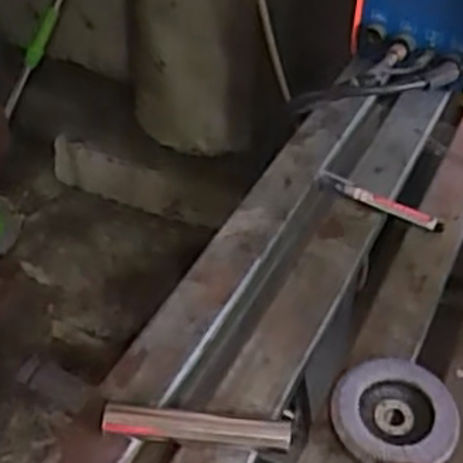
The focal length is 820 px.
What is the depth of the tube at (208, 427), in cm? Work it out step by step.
Opposite edges: (102, 419), (292, 436)
Physical span ≈ 13.1 cm
Apparent span = √((292 − 102)² + (436 − 419)²) = 191 px
Distance from the camera = focal length × physical span ÷ apparent span = 820 × 13.1 ÷ 191 = 56.2 cm
